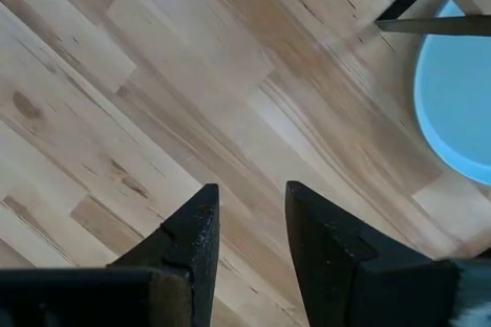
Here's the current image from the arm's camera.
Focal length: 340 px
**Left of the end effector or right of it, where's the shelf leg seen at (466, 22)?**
Right

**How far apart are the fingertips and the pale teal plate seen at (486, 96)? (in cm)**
25.9 centimetres

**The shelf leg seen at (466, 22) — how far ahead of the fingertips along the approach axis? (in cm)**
5.0 centimetres

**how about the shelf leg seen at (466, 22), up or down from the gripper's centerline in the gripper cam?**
Up

